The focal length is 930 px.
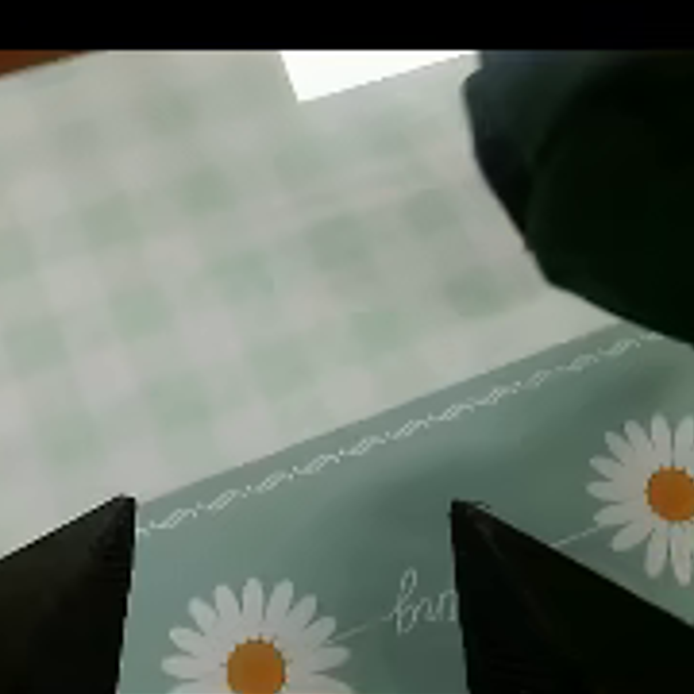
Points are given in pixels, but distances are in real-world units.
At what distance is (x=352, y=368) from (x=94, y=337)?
182 millimetres

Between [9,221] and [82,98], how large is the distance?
118 mm

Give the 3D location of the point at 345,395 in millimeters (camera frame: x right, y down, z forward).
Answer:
(-1, 34, 646)

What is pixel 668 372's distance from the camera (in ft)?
2.232

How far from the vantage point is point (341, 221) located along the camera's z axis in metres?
0.699

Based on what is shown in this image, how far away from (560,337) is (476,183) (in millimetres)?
138

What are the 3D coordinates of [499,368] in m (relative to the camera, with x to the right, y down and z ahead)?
(0.108, 0.015, 0.666)

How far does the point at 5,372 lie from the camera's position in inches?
24.65

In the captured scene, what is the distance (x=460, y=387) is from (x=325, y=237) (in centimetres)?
15.0

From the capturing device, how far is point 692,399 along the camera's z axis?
2.211 feet

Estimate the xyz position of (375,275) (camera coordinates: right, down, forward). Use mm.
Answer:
(21, -52, 684)

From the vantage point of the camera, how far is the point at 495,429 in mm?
648

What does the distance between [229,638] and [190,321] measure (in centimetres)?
22.0

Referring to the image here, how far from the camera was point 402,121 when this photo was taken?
739 mm

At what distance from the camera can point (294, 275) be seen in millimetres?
678

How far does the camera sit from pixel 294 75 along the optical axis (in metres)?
0.745

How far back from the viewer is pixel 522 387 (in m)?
0.663

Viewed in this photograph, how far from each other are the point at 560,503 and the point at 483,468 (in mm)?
57
